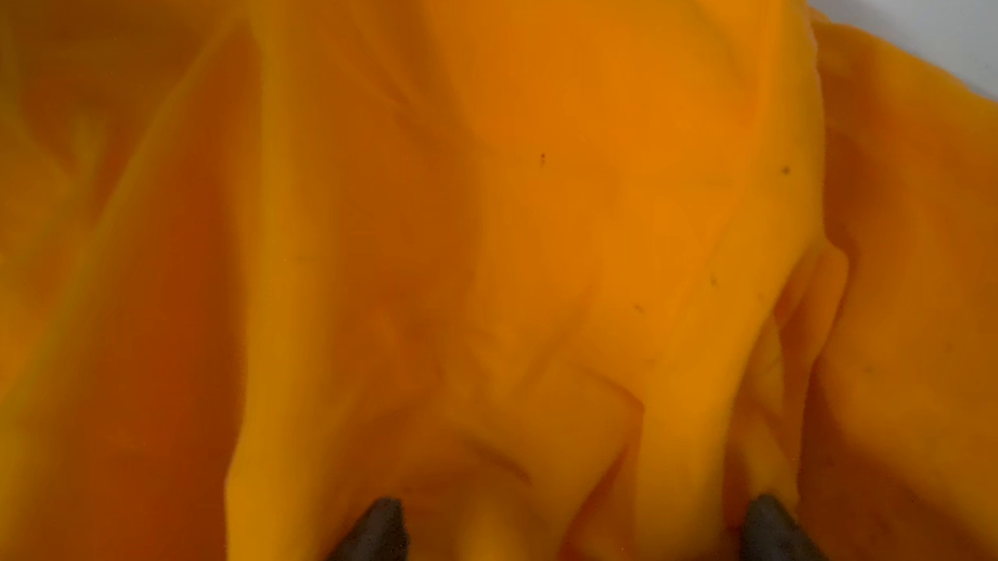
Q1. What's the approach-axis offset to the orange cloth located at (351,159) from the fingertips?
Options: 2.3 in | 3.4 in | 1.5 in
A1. 1.5 in

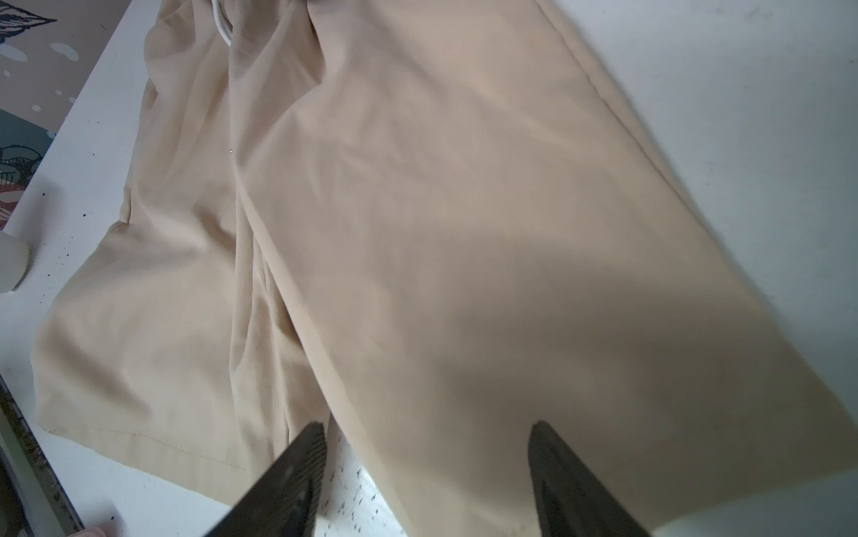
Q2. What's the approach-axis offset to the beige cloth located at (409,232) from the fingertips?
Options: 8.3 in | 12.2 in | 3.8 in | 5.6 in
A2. 3.8 in

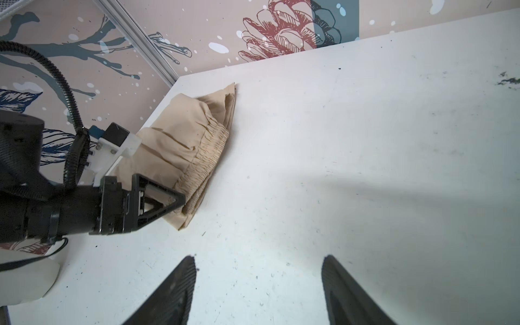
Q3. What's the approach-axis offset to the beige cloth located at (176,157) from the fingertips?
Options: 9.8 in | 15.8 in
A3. 9.8 in

